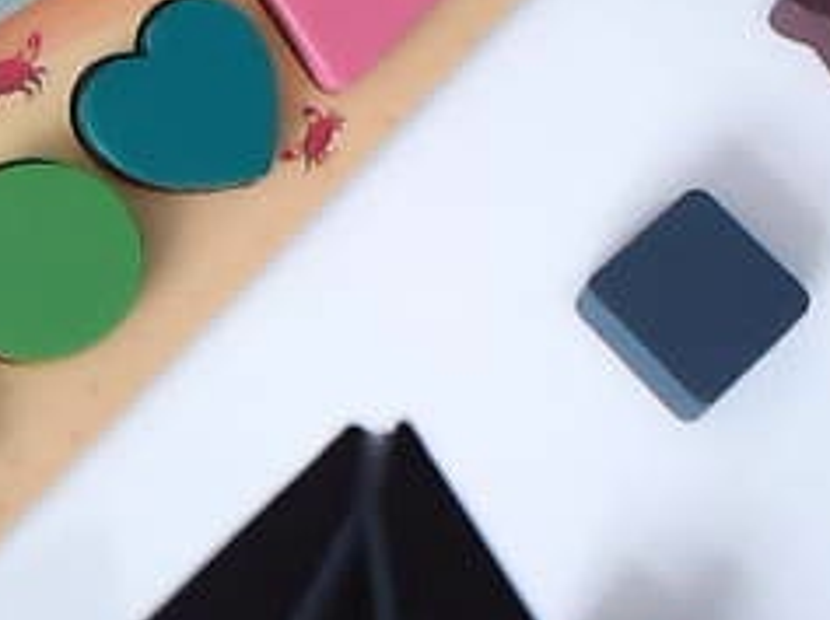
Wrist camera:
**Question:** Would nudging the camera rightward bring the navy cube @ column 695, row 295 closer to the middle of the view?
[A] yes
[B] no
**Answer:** [A] yes

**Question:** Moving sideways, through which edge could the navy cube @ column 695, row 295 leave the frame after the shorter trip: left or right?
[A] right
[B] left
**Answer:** [A] right

